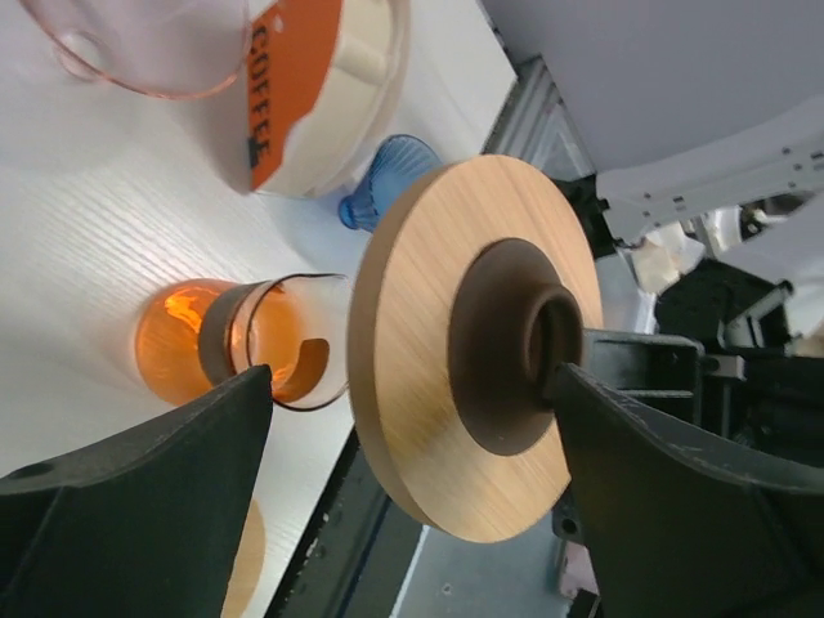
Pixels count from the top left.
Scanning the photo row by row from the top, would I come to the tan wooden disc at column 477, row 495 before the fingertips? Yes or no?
no
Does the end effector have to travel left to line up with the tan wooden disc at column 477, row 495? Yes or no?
no
